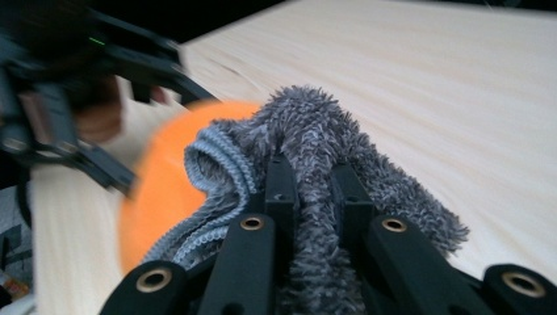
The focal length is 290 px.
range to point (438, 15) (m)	0.42
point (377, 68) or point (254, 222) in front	point (254, 222)
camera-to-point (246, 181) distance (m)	0.10
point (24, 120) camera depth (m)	0.15
